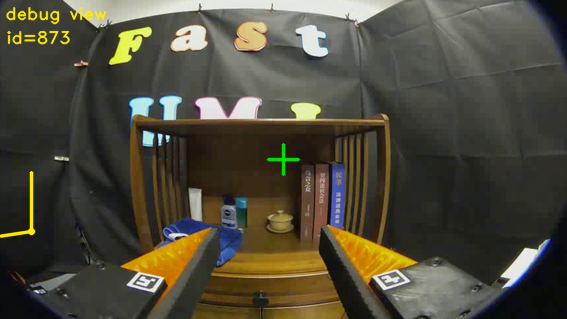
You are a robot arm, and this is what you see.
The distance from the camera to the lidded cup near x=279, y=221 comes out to 663 millimeters.
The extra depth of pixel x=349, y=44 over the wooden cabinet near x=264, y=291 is 779 millimeters.
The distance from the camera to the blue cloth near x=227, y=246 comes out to 503 millimeters.
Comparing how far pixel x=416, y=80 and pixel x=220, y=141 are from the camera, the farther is pixel x=416, y=80.
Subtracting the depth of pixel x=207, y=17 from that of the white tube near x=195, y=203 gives -376 millimeters.
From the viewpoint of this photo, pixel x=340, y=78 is 1164 millimeters away.
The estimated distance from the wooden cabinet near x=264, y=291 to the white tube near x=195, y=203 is 403 millimeters.
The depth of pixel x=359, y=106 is 1182 millimeters.
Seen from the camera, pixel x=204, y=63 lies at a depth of 1039 millimeters.
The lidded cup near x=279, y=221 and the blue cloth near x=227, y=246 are 208 millimeters apart.
